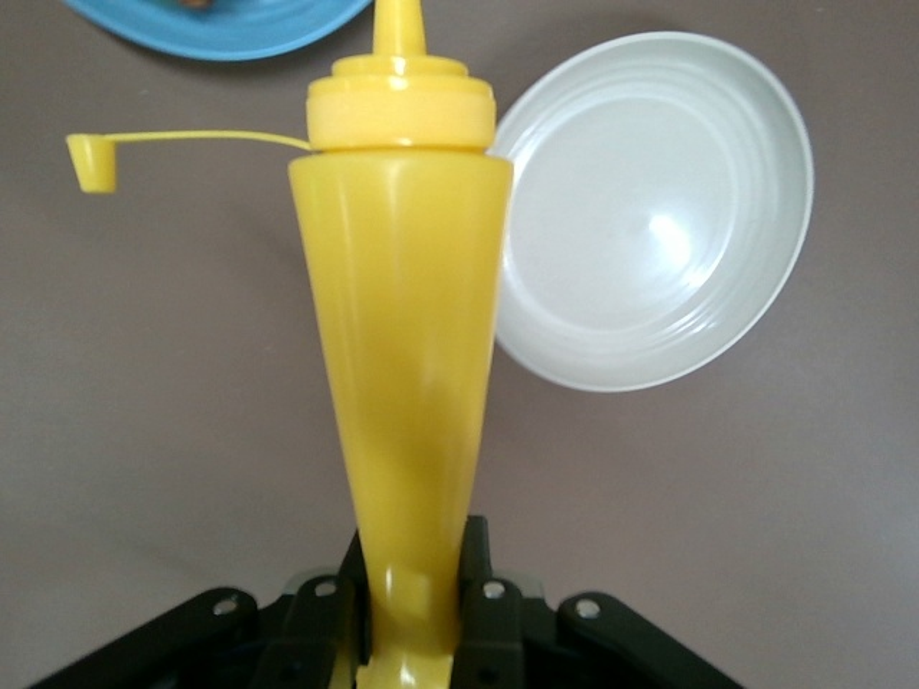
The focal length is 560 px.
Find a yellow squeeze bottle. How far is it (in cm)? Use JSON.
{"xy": [402, 359], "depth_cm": 9.7}
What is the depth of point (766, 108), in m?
0.287
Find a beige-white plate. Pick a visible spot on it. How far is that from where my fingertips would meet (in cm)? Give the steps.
Where the fingertips would meet: pixel (426, 549), depth ≈ 16.4 cm
Beige-white plate: pixel (654, 217), depth ≈ 32.0 cm
Forward = object depth - fingertip depth = 32.0 - 16.4 = 15.6 cm
Right of the fingertips ≈ 12.1 cm
Down from the fingertips ≈ -13.5 cm
Straight-line distance = √(forward² + right² + down²) = √(15.6² + 12.1² + (-13.5)²) = 23.9 cm
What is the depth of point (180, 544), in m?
0.392
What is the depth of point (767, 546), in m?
0.459
